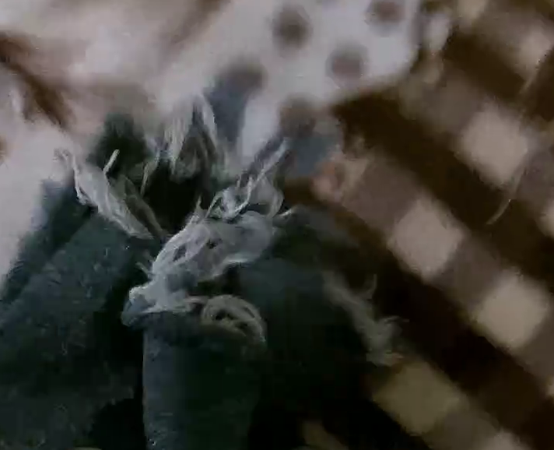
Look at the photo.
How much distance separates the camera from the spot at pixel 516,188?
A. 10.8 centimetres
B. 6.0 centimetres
A
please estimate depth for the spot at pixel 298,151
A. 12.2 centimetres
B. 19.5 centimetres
A
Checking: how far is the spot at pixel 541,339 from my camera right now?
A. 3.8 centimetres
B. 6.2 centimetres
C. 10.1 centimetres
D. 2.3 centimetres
C
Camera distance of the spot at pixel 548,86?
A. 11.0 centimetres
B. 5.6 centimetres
A
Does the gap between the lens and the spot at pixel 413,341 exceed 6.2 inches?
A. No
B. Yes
A
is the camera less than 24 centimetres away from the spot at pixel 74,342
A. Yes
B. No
A
